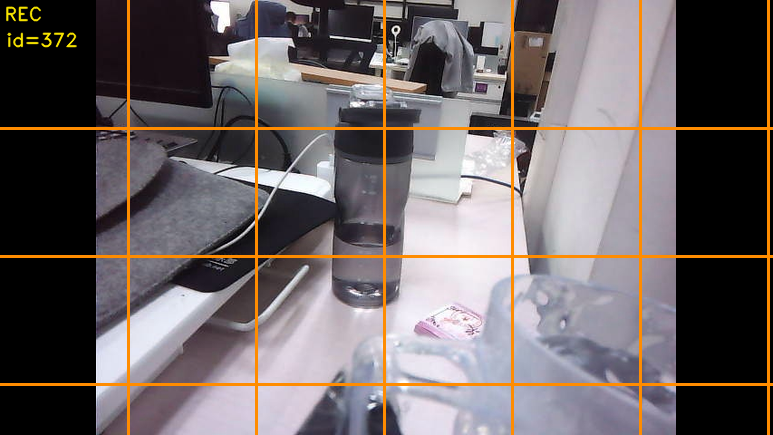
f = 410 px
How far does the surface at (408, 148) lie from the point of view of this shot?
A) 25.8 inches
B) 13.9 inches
B
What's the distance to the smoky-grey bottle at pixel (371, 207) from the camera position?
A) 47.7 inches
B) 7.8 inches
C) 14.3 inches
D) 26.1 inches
C
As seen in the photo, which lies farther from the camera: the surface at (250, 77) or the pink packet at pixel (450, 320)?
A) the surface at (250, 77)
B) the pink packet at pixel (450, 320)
A
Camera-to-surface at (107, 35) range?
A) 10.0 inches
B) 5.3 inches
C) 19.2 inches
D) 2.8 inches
C
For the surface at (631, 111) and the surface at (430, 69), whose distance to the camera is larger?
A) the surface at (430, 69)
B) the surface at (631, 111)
A
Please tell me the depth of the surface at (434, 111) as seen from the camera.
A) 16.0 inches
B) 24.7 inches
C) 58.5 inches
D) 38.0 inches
B
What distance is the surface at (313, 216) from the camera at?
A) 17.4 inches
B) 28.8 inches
A
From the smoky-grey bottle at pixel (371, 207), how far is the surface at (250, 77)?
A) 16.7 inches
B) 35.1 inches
A
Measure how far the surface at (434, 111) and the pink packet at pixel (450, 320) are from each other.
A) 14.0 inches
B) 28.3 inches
A
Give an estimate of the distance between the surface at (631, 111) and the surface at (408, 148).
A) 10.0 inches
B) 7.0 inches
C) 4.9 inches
B
